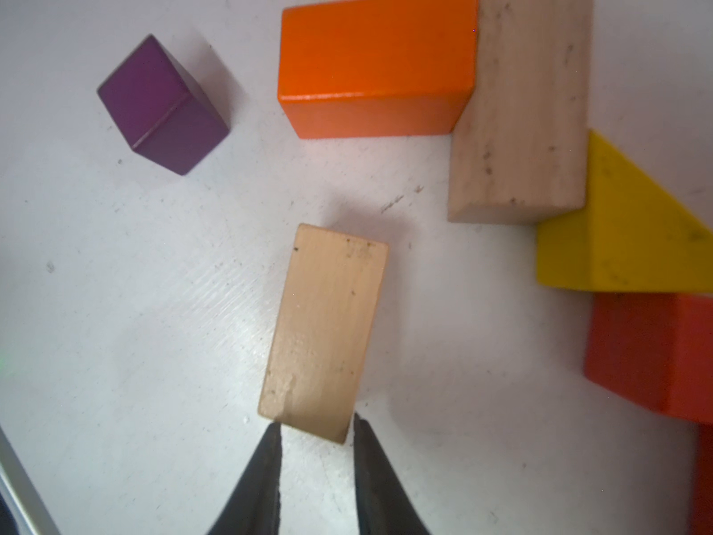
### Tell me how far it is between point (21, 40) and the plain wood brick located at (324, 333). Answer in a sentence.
Going straight from point (21, 40) to the plain wood brick located at (324, 333) covers 0.209 meters.

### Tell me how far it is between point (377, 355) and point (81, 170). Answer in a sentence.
Going straight from point (377, 355) to point (81, 170) covers 0.159 meters.

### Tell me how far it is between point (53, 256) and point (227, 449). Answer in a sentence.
Going straight from point (53, 256) to point (227, 449) covers 0.121 meters.

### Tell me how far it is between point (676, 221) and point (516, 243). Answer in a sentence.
Going straight from point (676, 221) to point (516, 243) covers 0.039 meters.

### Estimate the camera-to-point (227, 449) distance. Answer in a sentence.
The z-distance from the camera to point (227, 449) is 0.123 meters.

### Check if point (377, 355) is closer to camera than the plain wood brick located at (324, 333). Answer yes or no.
no

